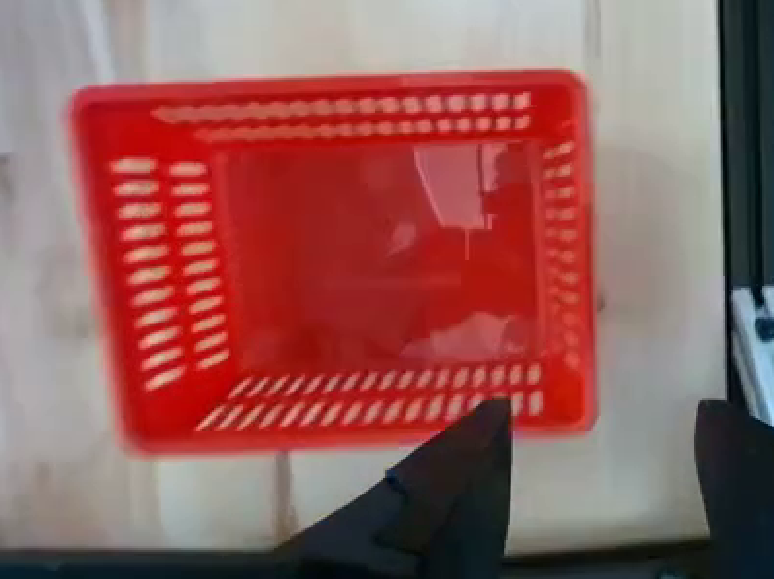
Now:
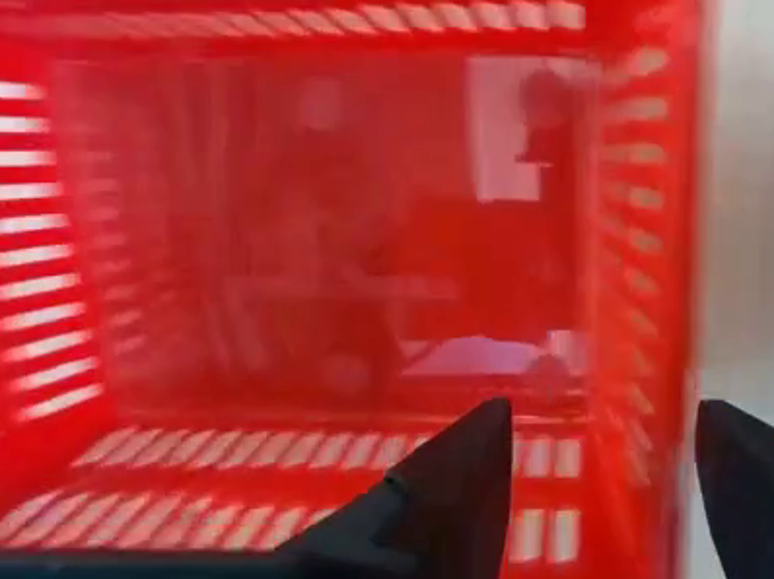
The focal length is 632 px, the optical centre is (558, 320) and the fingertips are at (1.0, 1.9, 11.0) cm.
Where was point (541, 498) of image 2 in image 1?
[521, 391]
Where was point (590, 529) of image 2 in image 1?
[548, 398]
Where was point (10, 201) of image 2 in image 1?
[192, 234]
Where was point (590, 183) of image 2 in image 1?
[535, 213]
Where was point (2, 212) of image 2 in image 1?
[188, 240]
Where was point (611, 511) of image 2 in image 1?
[559, 389]
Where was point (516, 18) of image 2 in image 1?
[494, 122]
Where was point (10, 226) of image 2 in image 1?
[191, 248]
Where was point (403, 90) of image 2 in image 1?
[431, 164]
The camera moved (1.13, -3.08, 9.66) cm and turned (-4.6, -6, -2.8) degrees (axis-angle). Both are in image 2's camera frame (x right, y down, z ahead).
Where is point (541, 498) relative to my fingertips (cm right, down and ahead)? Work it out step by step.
Match in image 1: (521, 391)
Lens distortion: small
Corrected for the turn = (521, 391) rotated by (4.6, 6, 2.8) degrees = (585, 340)
Shift in y = 340 - 498 = -158 px
Pixels from centre = 340 - 320 = 20 px
Depth = (focal length * move down - pixels from centre * move ahead) / shift = (632 * (-3.08) - 20 * 9.66) / (-158) = (-1946.56 - 193.2) / (-158) = -2139.76 / (-158) = 13.5 cm
Right of the camera = (x - centre x) * depth / focal length = (541 - 558) * 13.5 / 632 = -0.4 cm
Down from the camera = (y - centre y) * depth / focal length = (498 - 320) * 13.5 / 632 = 3.8 cm
From the fingertips = (right, down, depth) - fingertips = (-0.4, 3.8, 13.5) - (1.0, 1.9, 11.0) = (-1.4, 1.9, 2.5) cm
Between the fingers? no
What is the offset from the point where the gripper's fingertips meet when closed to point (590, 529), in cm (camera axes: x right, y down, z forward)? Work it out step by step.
Match in image 1: (548, 398)
Lens distortion: small
Corrected for the turn = (548, 398) rotated by (4.6, 6, 2.8) degrees = (612, 348)
Shift in y = 348 - 529 = -181 px
Pixels from centre = 348 - 320 = 28 px
Depth = (focal length * move down - pixels from centre * move ahead) / shift = (632 * (-3.08) - 28 * 9.66) / (-181) = (-1946.56 - 270.48) / (-181) = -2217.04 / (-181) = 12.2 cm
Right of the camera = (x - centre x) * depth / focal length = (590 - 558) * 12.2 / 632 = 0.6 cm
Down from the camera = (y - centre y) * depth / focal length = (529 - 320) * 12.2 / 632 = 4.0 cm
From the fingertips = (right, down, depth) - fingertips = (0.6, 4.0, 12.2) - (1.0, 1.9, 11.0) = (-0.4, 2.1, 1.2) cm
Between the fingers? no
